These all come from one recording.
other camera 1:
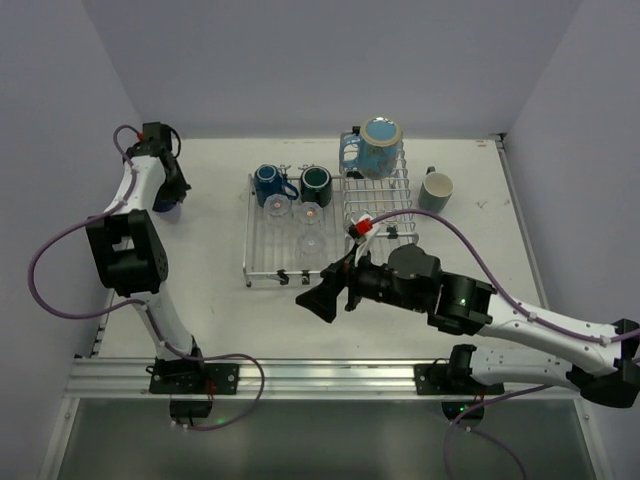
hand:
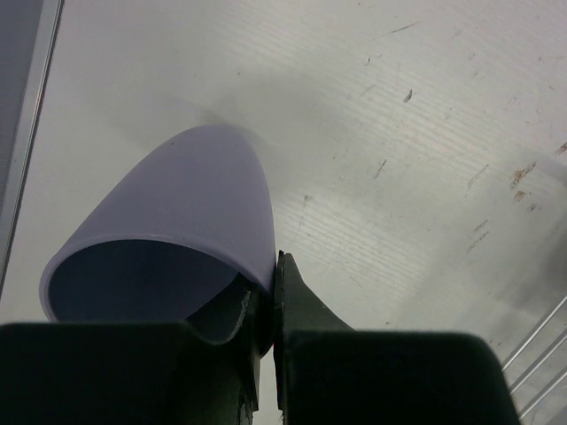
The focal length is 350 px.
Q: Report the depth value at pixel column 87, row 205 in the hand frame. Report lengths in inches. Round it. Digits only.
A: 9
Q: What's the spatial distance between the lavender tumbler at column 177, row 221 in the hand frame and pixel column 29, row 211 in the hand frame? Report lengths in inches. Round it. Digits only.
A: 8
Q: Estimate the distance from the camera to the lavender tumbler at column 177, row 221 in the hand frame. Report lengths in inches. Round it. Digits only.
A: 4
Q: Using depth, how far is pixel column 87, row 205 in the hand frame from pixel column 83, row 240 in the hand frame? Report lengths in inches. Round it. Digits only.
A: 7
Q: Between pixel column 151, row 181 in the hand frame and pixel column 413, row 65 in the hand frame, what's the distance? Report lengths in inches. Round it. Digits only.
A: 7
